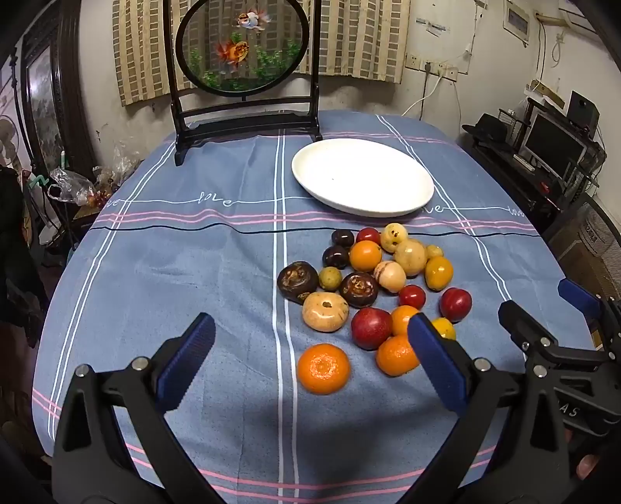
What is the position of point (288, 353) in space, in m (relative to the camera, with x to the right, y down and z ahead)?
(-0.021, 0.104, 0.213)

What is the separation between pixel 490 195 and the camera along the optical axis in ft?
1.319

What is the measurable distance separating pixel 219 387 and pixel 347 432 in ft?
0.404

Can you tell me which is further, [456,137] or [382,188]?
[456,137]

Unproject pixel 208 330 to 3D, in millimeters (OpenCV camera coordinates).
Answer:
(-47, 39, 98)

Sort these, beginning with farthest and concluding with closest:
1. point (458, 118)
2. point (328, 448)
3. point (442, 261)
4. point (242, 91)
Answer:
point (458, 118), point (242, 91), point (442, 261), point (328, 448)

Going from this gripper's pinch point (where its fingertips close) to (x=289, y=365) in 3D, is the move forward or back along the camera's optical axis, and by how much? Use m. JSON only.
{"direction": "forward", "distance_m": 0.074}

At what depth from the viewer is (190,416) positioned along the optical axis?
0.158 meters

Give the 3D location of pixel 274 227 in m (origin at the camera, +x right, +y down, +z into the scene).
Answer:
(-0.050, -0.026, 0.333)

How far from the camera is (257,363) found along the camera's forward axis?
203 millimetres

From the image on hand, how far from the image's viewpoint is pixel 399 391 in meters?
0.182

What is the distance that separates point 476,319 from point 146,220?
1.657 ft

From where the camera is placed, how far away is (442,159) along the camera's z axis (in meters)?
0.486

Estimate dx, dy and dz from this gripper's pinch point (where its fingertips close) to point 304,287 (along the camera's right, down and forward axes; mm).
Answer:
(-6, 9, 117)

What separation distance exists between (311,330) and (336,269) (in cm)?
7.3

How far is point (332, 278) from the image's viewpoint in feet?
0.838

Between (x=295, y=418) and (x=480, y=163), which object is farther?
(x=480, y=163)

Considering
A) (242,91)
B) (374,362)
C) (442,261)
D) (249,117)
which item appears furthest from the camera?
(249,117)

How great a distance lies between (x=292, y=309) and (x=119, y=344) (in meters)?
0.216

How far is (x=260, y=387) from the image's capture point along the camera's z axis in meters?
0.187

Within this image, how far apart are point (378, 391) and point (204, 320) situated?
0.569 feet

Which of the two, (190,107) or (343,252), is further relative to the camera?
(190,107)

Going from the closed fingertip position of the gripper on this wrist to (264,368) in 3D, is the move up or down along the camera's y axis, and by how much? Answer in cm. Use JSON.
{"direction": "down", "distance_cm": 8.0}

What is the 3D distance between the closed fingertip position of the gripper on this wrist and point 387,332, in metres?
0.114

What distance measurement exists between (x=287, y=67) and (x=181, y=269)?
0.481 meters

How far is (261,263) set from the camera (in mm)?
291

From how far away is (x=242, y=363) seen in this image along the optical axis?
0.202 metres
